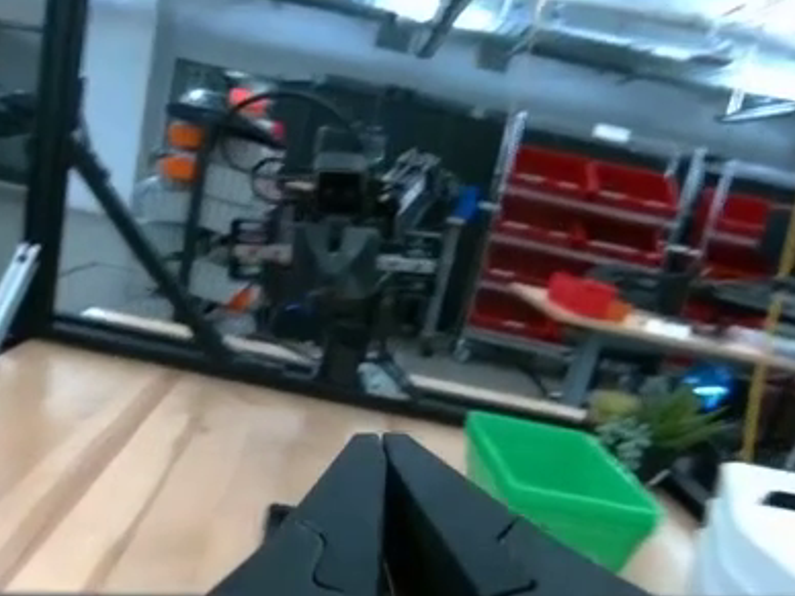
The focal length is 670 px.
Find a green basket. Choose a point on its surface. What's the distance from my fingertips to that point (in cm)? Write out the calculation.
Where the fingertips would meet: at (379, 459), depth: about 10.9 cm
Green basket: at (541, 465), depth: about 58.3 cm
Forward = object depth - fingertip depth = 58.3 - 10.9 = 47.4 cm
Right of the fingertips: about 18.9 cm
Down from the fingertips: about 8.7 cm
Total distance = sqrt(forward^2 + right^2 + down^2) = sqrt(47.4^2 + 18.9^2 + 8.7^2) = 51.8 cm
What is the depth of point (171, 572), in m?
0.393
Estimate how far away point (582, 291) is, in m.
2.482
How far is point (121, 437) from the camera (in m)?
0.555
